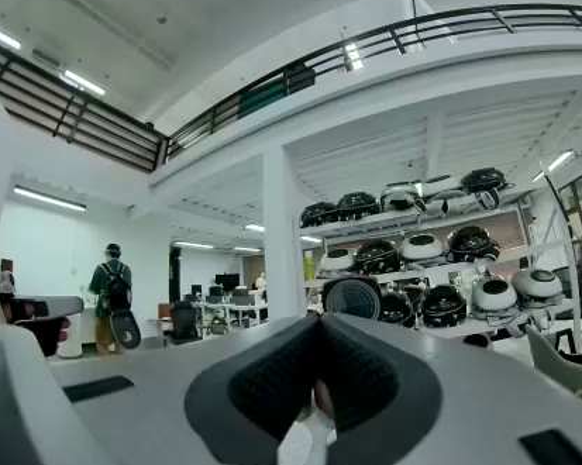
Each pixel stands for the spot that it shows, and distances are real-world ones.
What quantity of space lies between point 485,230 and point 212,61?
4.860 m

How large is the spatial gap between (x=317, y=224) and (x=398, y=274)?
708mm

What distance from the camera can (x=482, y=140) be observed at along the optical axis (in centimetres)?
199.7

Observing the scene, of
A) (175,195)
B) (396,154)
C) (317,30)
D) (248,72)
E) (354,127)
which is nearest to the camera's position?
(354,127)

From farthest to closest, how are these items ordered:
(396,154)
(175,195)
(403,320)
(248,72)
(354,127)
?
(248,72)
(175,195)
(396,154)
(354,127)
(403,320)

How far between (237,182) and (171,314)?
290.8 cm

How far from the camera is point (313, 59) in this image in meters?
2.158

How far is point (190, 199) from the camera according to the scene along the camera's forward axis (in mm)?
3730

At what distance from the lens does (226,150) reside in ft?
7.342

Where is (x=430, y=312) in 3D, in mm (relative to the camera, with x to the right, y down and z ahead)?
(951, 580, 1266)

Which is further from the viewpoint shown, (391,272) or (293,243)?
(293,243)

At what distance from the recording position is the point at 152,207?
11.220ft

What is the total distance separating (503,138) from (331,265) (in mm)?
2997

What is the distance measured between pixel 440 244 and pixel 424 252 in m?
0.153

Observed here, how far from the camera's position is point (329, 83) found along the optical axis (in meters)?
1.555

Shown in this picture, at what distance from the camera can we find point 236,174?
2412 mm

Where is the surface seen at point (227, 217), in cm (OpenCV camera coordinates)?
(-137.0, -30.4, 455.7)

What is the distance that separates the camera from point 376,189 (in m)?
3.489

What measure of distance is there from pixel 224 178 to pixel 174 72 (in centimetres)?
325.7

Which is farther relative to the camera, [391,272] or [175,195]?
[175,195]

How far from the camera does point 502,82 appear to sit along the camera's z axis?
35.38 inches

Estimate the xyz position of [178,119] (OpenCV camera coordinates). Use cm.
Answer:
(-327.3, -310.9, 527.1)

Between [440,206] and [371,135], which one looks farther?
[371,135]
